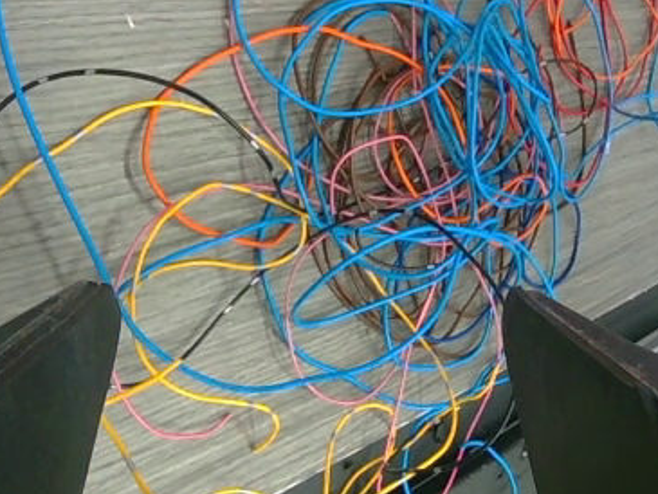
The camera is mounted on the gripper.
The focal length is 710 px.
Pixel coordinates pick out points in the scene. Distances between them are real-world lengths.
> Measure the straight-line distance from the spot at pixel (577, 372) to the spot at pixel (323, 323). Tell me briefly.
About 17 centimeters apart.
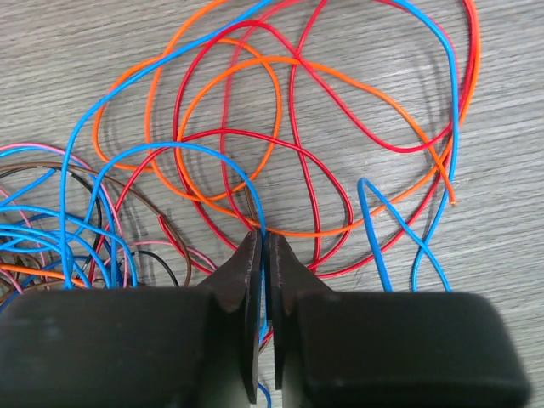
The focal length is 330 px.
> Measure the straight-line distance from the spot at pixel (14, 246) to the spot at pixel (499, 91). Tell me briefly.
About 23 centimeters apart.
